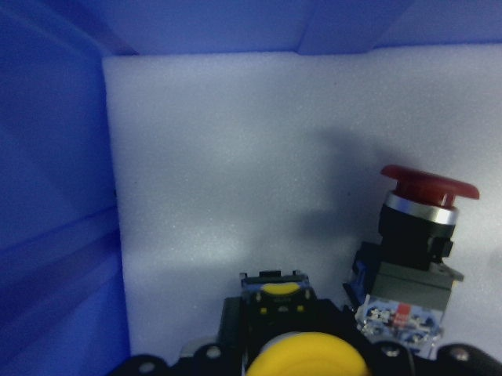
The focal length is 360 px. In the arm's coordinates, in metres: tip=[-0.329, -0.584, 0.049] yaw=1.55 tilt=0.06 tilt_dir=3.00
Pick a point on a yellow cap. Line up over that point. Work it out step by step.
Yellow cap: pixel (316, 354)
Where the gripper would land: (276, 302)
Gap right in the picture ≈ 0.007 m
Gap up in the picture ≈ 0.013 m (measured parallel to the ground, though from here the point appears below the landing spot)
Picture right, in the arm's axes = (cos(yaw), sin(yaw)) = (cos(1.55), sin(1.55)) = (0.021, 1.000)
Picture up, in the arm's axes = (-sin(yaw), cos(yaw)) = (-1.000, 0.021)
Move = gap right × picture right + gap up × picture up = 0.007 × (0.021, 1.000) + 0.013 × (-1.000, 0.021) = (-0.013, 0.007) m
Goal = tip + move = (-0.329, -0.584) + (-0.013, 0.007) = (-0.342, -0.577) m
Length of the move = √((-0.013)² + 0.007²) = 0.015 m
Lined up to begin with (within 0.02 m)? 0.015 < 0.02, so yes
